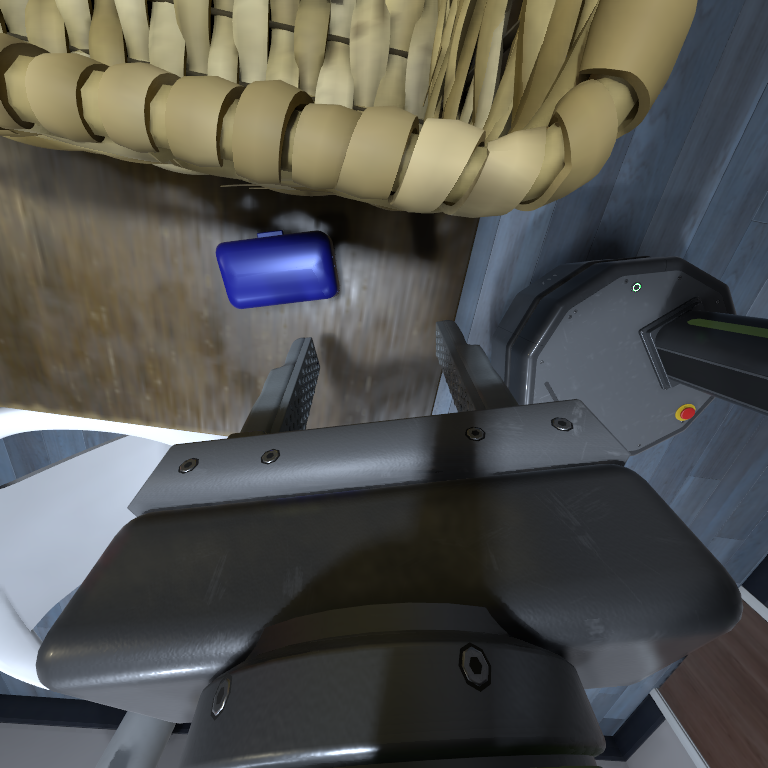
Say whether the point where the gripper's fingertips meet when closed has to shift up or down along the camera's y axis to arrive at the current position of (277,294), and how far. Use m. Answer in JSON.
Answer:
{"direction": "up", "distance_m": 0.028}

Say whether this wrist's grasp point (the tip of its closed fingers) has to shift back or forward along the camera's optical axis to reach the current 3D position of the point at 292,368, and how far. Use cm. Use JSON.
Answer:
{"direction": "back", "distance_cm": 3.2}

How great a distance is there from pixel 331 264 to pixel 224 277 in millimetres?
58

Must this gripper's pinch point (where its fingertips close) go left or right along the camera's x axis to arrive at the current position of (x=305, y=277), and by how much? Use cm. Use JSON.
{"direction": "left", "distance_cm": 3.8}

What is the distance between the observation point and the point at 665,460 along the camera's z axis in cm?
111.9

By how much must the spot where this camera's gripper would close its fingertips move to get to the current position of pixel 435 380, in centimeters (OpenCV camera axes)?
(4.0, 1.9, 4.0)

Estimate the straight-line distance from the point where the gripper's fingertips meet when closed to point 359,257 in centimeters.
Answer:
5.5

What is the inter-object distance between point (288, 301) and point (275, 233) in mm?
35

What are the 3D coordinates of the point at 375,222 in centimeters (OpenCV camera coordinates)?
(-0.5, -9.2, 16.7)

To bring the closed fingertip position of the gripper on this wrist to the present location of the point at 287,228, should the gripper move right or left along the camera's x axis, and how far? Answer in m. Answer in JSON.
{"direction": "left", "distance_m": 0.050}

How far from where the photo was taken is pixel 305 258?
6.16 inches

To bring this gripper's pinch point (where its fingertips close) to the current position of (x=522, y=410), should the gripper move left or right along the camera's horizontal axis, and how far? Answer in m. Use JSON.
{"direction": "right", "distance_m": 0.040}

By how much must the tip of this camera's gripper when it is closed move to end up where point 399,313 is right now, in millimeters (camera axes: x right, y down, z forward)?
(14, -23, 23)

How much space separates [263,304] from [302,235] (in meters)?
0.044

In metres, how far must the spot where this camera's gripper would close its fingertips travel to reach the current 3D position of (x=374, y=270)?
0.049

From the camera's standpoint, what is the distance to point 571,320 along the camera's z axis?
667 mm

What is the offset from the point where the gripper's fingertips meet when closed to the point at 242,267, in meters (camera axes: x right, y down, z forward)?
(-0.071, -0.041, -0.005)

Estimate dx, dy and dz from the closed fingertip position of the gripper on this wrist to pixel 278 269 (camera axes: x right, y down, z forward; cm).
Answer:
(-5.2, -4.0, -0.4)

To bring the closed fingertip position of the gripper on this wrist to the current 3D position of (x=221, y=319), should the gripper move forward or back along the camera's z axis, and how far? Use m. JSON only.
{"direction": "forward", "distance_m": 0.023}

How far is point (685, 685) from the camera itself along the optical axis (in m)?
1.540
